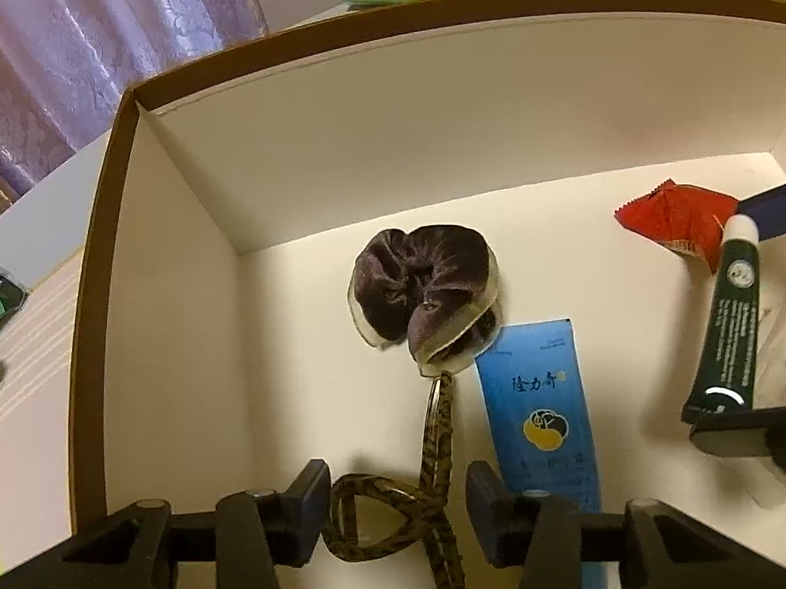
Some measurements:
If you measured straight from the scrunchie at (426, 285) to the white cap at (742, 227) with a ruler, what would you get?
(a) 4.7 inches
(b) 2.4 inches
(c) 9.3 inches
(d) 18.3 inches
(a) 4.7 inches
Is the scrunchie at (426, 285) more than 4 inches in width?
(a) Yes
(b) No
(b) No
How far from the camera would you say the white cap is?
(a) 3.5 inches
(b) 5.6 inches
(c) 2.2 inches
(b) 5.6 inches
